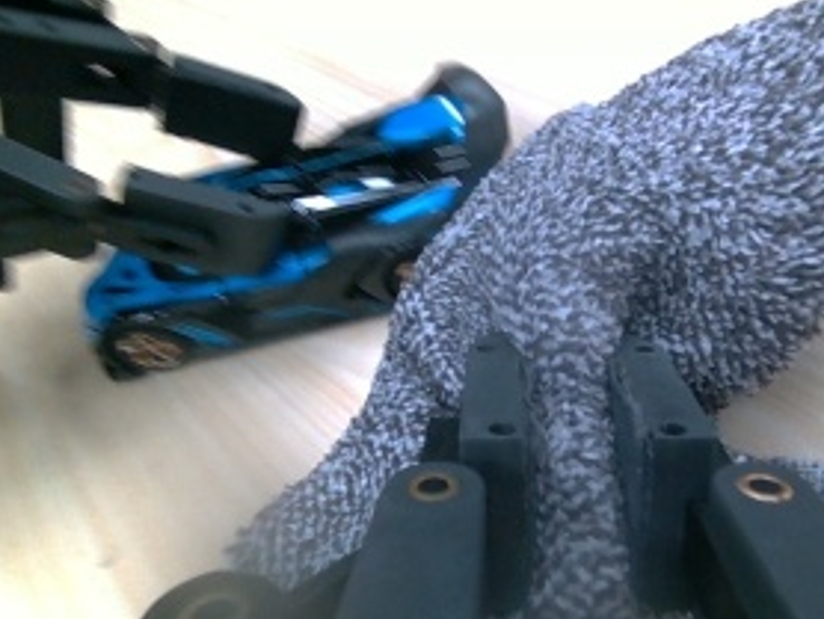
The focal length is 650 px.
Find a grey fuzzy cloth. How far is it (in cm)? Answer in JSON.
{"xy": [700, 208], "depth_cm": 9.6}
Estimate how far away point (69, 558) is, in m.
0.174
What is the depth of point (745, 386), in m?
0.100
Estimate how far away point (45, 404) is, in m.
0.212
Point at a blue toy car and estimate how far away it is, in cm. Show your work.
Location: (374, 188)
Endpoints: (91, 333), (503, 150)
Apparent size = √((503 − 91)² + (333 − 150)²) = 451 px
True size ≈ 13.4 cm
Depth = focal length × true size / apparent size = 650 × 13.4 / 451 = 19.3 cm
